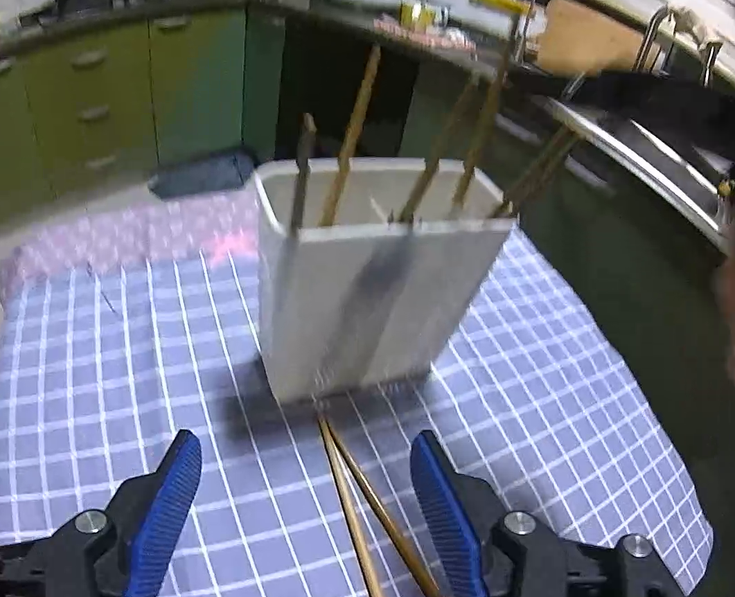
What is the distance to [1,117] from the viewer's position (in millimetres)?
938

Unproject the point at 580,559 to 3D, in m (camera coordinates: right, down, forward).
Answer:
(0.046, 0.051, 0.067)

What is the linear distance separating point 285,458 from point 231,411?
0.051 metres

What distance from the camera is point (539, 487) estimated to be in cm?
28.7

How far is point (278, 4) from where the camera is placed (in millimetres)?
1194

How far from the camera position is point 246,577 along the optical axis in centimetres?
20.5

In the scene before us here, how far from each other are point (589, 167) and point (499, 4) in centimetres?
86.5

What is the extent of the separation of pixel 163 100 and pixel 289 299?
1572 mm

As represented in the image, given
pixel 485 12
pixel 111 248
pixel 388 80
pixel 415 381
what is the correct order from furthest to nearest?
1. pixel 485 12
2. pixel 388 80
3. pixel 111 248
4. pixel 415 381

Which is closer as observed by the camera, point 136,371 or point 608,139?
point 136,371

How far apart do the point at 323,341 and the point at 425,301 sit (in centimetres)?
6.6

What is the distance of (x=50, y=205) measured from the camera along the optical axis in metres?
1.311

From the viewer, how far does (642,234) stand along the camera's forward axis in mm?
694

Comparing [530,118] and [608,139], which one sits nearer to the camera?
[608,139]

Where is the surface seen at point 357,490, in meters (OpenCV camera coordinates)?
(-0.004, 0.126, 0.261)

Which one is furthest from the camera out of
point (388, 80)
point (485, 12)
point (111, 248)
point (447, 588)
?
point (485, 12)

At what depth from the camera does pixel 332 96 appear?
1.227 metres

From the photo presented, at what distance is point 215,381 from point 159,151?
158.0 centimetres

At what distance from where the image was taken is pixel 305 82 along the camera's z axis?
4.230 feet

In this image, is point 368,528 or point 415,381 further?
point 415,381

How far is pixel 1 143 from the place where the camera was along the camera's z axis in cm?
99.4

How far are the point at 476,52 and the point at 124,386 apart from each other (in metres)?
1.138

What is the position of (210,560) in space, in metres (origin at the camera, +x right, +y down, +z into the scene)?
(-0.089, 0.156, 0.206)
